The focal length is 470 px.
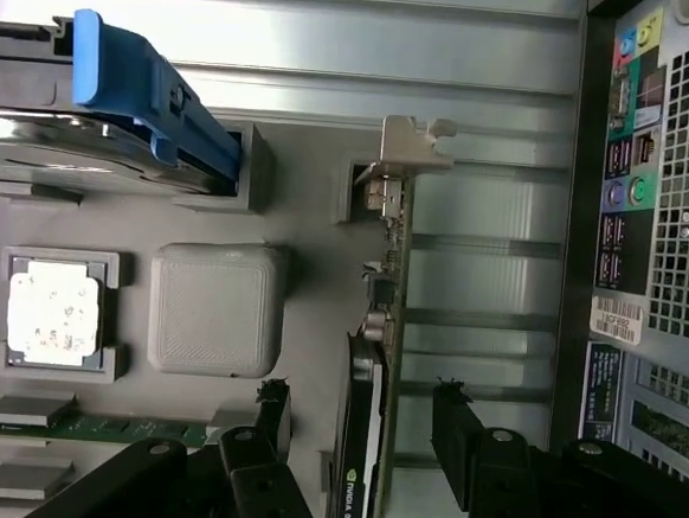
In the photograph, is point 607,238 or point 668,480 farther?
point 607,238

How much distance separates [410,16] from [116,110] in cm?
19.7

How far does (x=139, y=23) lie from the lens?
23.7cm

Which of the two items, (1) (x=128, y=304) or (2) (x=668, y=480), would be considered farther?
(1) (x=128, y=304)

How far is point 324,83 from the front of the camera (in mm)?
241

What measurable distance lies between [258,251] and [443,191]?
162 mm

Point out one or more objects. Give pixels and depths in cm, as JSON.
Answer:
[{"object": "silvery bracket", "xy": [410, 151], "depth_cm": 12.0}, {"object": "processor", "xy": [53, 309], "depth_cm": 22.0}, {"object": "hard drive", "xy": [137, 85], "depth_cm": 8.9}, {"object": "green memory stick", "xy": [89, 428], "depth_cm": 22.1}, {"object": "gpu", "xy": [382, 321], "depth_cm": 17.1}, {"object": "tray", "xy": [315, 215], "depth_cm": 23.9}]

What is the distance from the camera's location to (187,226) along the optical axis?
0.237 m

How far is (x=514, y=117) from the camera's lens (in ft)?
0.797

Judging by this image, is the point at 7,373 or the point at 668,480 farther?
the point at 7,373

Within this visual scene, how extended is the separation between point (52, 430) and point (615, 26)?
33.1 centimetres

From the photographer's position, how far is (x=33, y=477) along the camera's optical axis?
0.225 meters

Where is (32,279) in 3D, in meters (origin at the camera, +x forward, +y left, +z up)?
(0.220, 0.150, -0.010)

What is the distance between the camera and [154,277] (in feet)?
0.330

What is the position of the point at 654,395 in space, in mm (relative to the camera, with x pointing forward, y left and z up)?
(214, -142, -62)

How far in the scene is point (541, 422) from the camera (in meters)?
0.251

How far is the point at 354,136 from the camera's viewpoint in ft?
0.779

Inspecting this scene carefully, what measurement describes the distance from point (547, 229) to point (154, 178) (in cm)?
19.4
